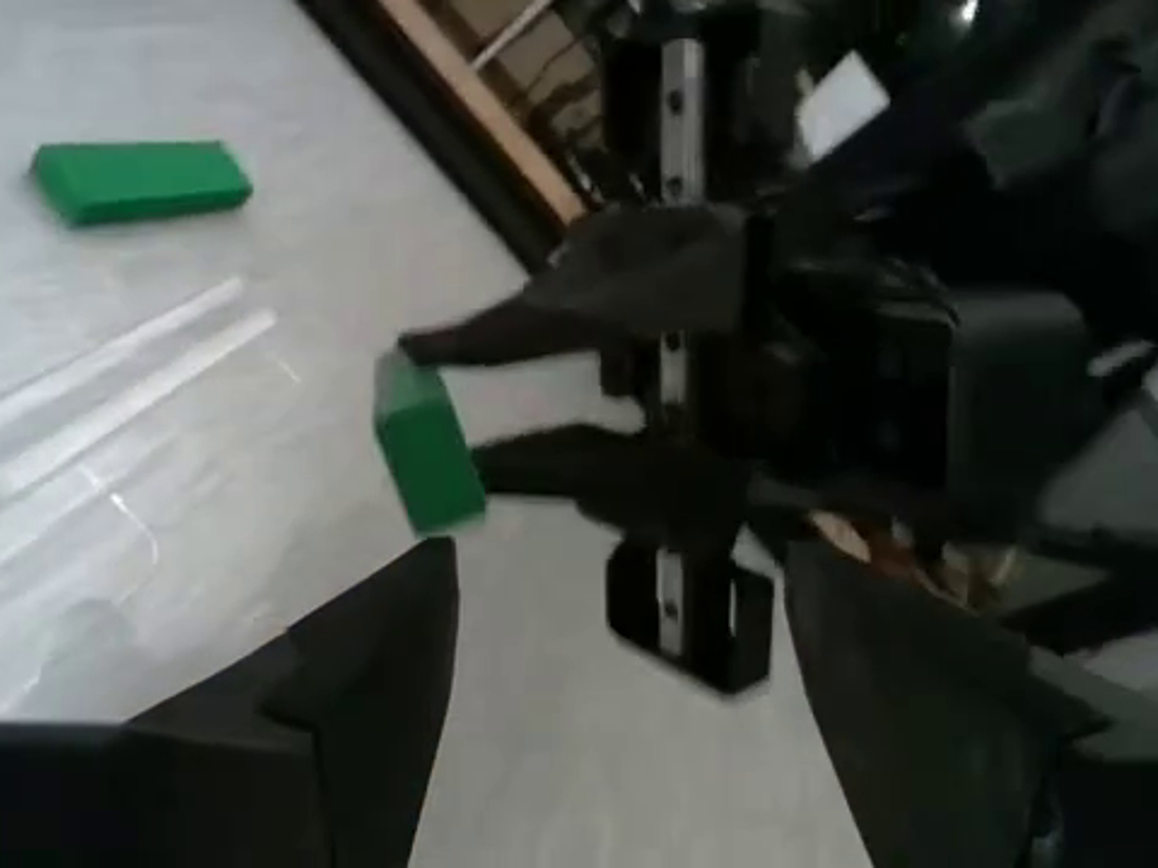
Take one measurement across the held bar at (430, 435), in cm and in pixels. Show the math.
Actual span ~ 1.6 cm
Opposite edges: (381, 454), (460, 424)
Apparent span = sqrt((460 - 381)**2 + (454 - 424)**2) = 85 px
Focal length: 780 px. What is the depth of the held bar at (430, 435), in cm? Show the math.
Depth = focal length * actual span / apparent span = 780 * 1.6 / 85 = 14.7 cm
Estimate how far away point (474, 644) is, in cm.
35.5
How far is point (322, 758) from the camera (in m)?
0.06
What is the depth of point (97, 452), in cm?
27.6
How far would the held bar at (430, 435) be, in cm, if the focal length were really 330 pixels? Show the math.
Depth = focal length * actual span / apparent span = 330 * 1.6 / 85 = 6.2 cm
